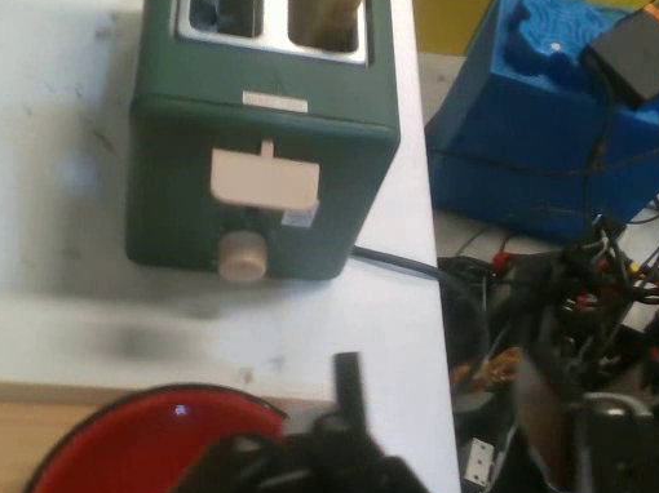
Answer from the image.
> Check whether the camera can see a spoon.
No.
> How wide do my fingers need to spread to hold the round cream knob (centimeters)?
2.8
